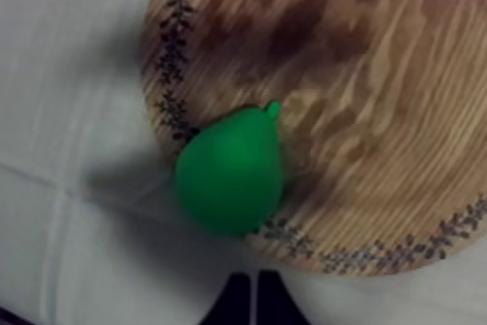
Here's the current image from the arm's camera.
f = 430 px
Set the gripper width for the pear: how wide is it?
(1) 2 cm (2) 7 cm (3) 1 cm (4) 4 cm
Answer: (2) 7 cm
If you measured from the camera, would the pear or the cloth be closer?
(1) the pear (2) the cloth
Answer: (1) the pear
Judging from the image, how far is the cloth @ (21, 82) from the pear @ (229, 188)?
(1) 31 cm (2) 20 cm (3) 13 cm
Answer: (2) 20 cm
